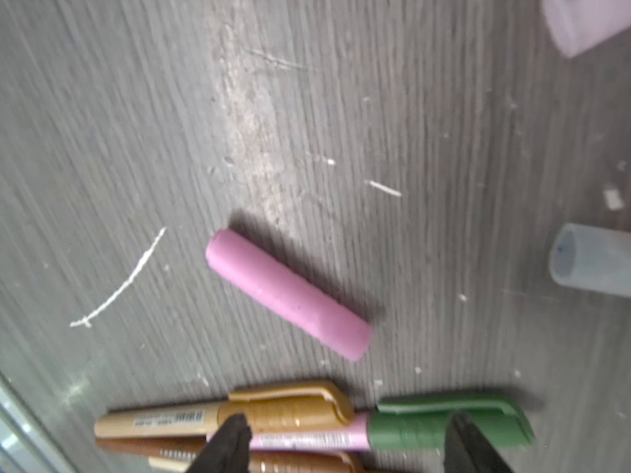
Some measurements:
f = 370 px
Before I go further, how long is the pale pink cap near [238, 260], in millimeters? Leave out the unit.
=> 60
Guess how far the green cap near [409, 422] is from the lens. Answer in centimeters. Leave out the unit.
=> 14.0
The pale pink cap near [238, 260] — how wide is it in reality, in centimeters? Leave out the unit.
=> 1.4
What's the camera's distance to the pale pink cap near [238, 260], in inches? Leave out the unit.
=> 4.5
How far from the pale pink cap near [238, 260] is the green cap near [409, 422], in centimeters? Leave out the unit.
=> 8.6
